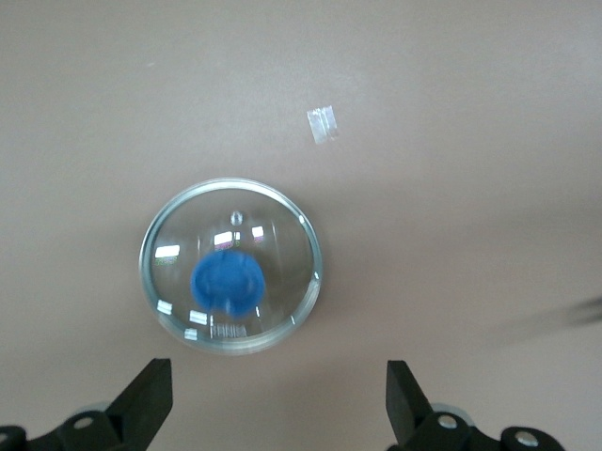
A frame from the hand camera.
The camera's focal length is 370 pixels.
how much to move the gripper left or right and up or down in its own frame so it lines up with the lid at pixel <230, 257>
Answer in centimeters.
left 5.1 cm, up 2.6 cm
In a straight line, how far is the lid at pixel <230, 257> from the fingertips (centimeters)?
15.5 cm
